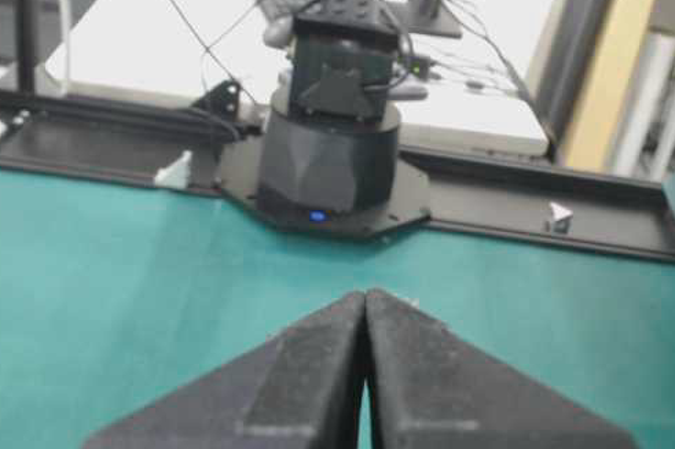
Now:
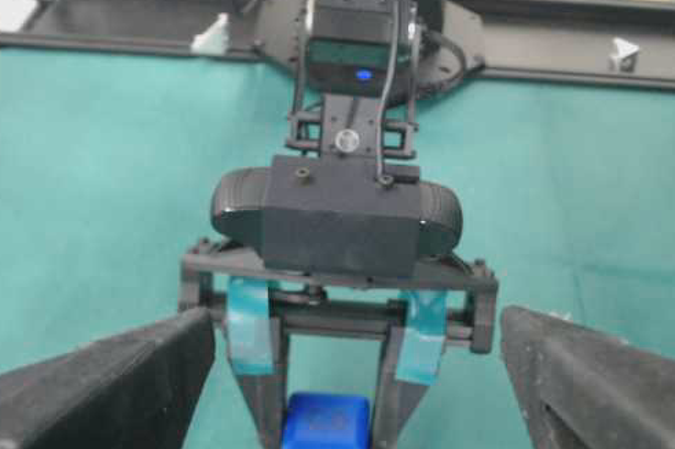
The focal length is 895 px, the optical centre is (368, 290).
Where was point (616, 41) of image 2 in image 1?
[551, 205]
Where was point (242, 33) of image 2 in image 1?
[204, 170]
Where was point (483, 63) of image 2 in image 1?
[428, 215]
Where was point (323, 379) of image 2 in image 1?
out of view
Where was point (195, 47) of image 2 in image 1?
[159, 179]
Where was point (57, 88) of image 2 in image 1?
[19, 208]
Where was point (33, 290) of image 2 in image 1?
out of view
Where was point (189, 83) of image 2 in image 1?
[148, 212]
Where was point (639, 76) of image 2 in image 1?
[572, 238]
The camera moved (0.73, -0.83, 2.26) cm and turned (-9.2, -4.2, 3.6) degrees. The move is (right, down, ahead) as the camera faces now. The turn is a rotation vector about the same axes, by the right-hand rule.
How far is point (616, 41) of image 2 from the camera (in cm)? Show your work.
Same point in image 1: (551, 205)
Lens distortion: small
With the camera's turn undone = (551, 205) rotated by (9.2, 4.2, -3.6) degrees = (617, 39)
Disparity in y = 39 - 41 = -2 px, too small to triangulate
Depth ~ 77.7 cm
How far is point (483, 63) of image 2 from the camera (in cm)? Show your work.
Same point in image 1: (428, 215)
Lens distortion: small
With the camera's turn undone = (428, 215) rotated by (9.2, 4.2, -3.6) degrees = (487, 60)
Disparity in x = 487 - 483 = 4 px, too small to triangulate
Depth ~ 73.0 cm
